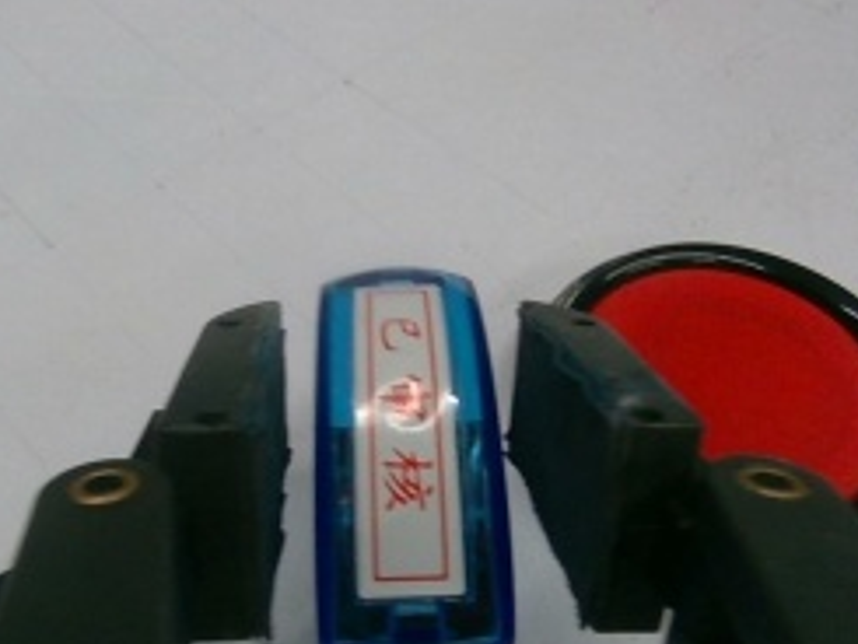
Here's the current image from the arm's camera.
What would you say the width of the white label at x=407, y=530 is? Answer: Around 1.0 cm across.
